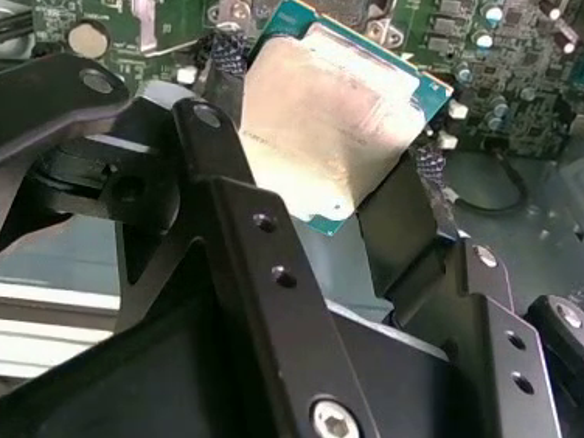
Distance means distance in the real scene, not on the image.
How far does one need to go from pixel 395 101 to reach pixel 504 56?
8.61 inches

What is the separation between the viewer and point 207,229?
86 millimetres

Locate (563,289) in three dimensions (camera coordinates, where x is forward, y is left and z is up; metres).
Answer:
(0.286, -0.122, -0.032)

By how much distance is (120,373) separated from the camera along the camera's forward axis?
0.214 feet

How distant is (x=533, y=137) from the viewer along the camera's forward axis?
14.21 inches

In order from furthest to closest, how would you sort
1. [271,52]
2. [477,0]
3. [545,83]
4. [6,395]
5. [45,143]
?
[545,83]
[477,0]
[271,52]
[45,143]
[6,395]

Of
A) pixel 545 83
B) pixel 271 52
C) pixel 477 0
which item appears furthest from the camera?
pixel 545 83

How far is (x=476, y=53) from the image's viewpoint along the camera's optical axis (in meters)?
0.326

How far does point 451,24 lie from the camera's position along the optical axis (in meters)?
0.309

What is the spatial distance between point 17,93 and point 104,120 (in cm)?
1.4

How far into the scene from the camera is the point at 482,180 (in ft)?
1.135

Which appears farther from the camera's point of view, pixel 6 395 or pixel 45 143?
pixel 45 143

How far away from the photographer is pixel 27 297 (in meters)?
0.228

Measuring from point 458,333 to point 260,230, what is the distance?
0.126ft

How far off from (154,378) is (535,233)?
28.5 centimetres

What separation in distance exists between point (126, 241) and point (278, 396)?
0.194 feet

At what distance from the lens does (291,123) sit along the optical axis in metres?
0.140

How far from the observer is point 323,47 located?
13.3cm

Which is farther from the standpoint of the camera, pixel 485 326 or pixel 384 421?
pixel 485 326

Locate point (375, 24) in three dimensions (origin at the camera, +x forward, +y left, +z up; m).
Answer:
(0.309, -0.042, 0.100)

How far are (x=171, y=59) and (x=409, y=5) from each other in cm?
12.8

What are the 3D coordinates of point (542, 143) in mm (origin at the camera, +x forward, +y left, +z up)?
(363, -147, 44)

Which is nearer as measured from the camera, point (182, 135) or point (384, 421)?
point (384, 421)
